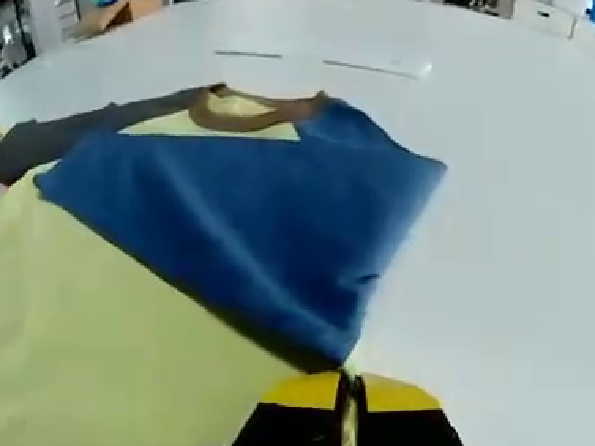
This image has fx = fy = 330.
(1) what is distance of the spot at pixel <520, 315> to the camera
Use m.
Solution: The camera sees the spot at pixel <520, 315> at a depth of 0.126 metres.
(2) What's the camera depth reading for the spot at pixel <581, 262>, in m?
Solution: Along the camera's viewing axis, the spot at pixel <581, 262> is 0.138 metres out.
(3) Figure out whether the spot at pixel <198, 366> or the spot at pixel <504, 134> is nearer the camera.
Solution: Between the spot at pixel <504, 134> and the spot at pixel <198, 366>, the one more in the foreground is the spot at pixel <198, 366>.
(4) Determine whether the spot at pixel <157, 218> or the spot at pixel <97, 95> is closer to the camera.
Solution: In the comparison between the spot at pixel <157, 218> and the spot at pixel <97, 95>, the closer to the camera is the spot at pixel <157, 218>.
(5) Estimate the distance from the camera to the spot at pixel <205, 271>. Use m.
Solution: The camera depth at the spot at pixel <205, 271> is 0.157 metres.
